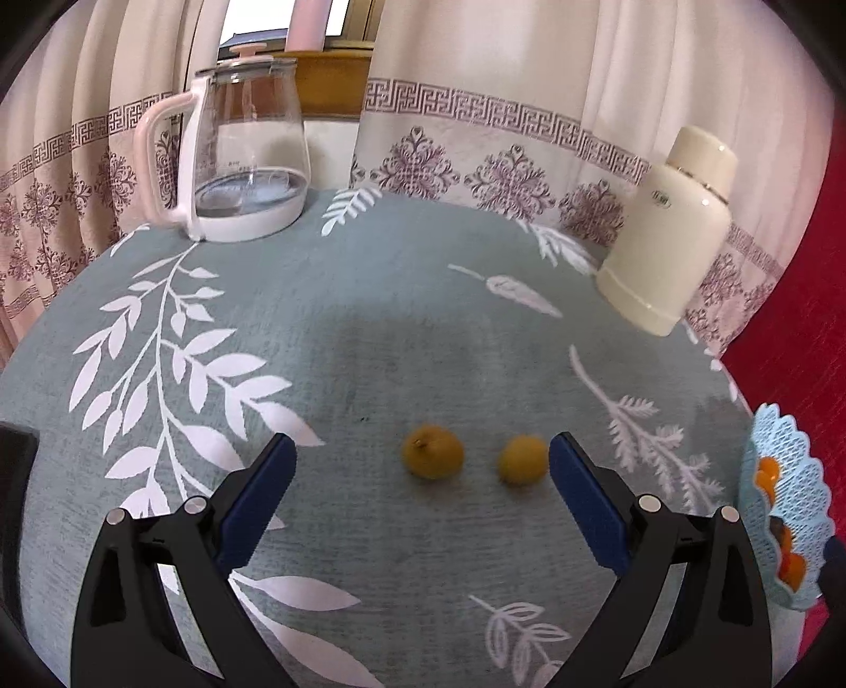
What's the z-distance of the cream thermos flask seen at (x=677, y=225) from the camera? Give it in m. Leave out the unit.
0.241
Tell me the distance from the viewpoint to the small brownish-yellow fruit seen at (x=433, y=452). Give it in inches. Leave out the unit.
5.6
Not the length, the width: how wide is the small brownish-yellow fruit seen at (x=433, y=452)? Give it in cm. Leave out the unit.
2.9
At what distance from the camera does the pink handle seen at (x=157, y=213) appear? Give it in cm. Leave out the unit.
20.8
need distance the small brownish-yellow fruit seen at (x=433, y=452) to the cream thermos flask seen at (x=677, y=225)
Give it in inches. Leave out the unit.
12.9
